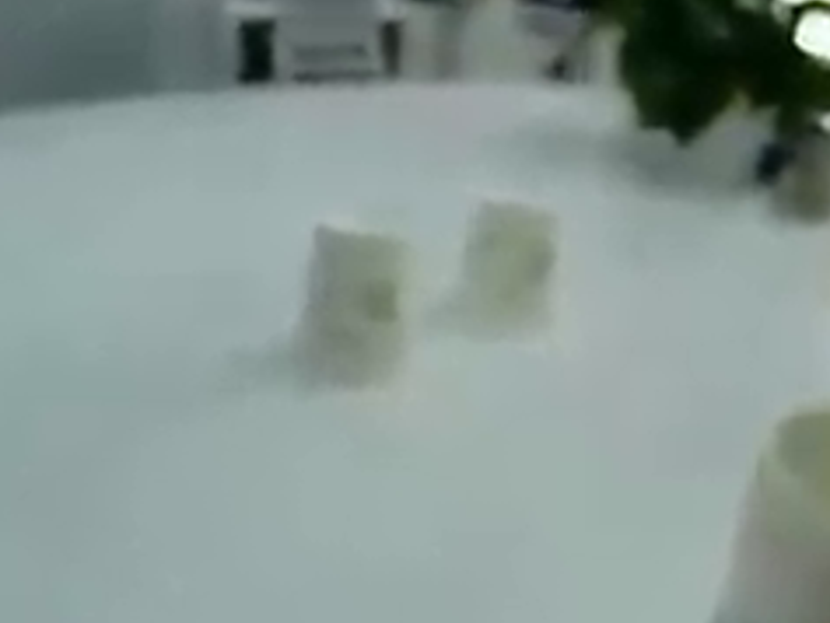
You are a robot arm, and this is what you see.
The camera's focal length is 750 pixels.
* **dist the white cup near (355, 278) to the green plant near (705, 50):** 61.5 cm
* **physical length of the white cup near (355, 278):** 8.5 cm
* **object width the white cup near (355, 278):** 5.5 cm
